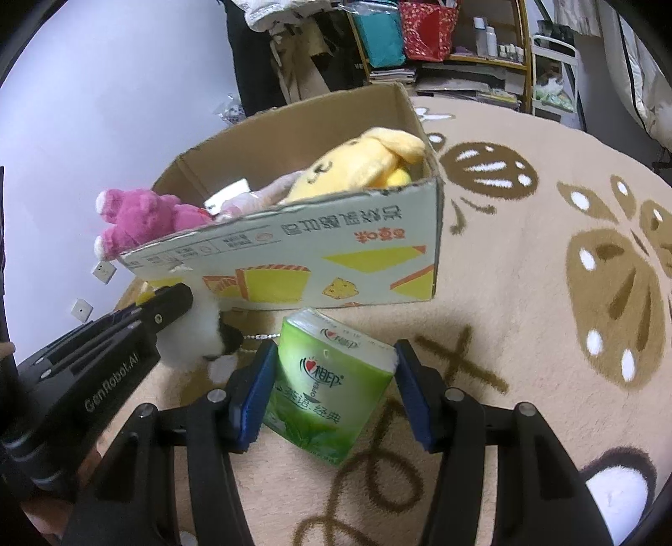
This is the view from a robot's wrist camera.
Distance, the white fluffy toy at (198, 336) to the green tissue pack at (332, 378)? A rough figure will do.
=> 10 centimetres
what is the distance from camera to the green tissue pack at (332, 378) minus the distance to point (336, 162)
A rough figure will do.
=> -3 centimetres
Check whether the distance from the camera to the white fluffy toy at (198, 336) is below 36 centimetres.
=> Yes
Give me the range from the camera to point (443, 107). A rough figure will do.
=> 36 centimetres
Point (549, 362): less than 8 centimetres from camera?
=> No
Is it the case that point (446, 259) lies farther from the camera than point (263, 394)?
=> Yes
